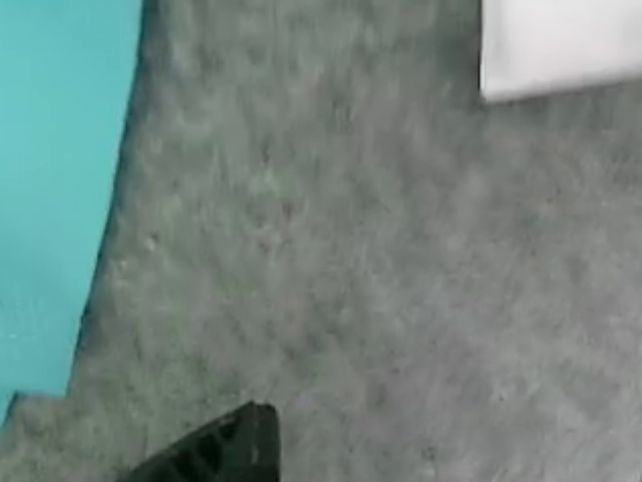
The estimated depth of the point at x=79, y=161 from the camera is 191mm.
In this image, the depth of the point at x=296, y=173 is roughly 199mm.
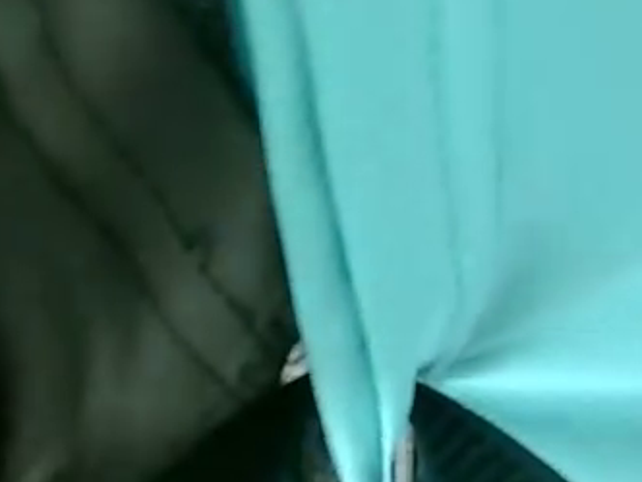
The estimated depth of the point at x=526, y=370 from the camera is 150mm.
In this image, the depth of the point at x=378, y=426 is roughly 130mm.
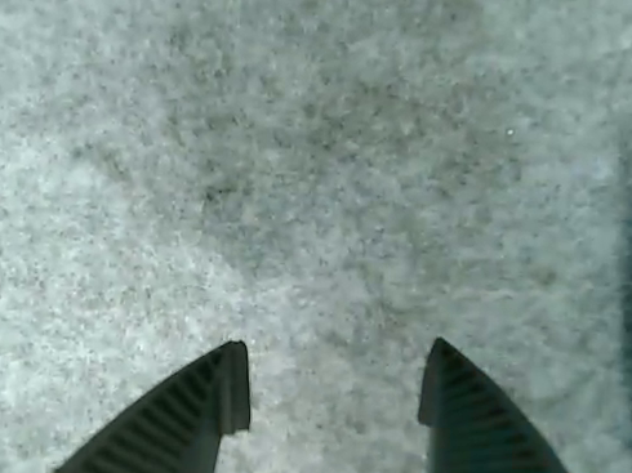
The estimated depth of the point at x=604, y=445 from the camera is 181mm.
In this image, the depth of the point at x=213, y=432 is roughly 110mm.
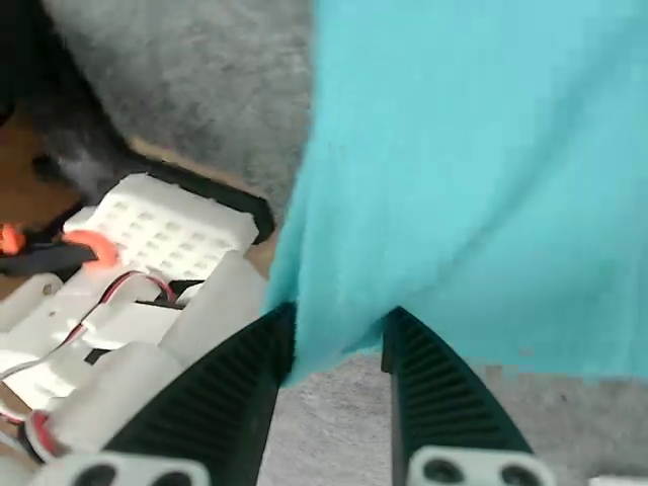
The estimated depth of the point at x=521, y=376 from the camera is 197mm.
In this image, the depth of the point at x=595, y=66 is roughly 123mm.
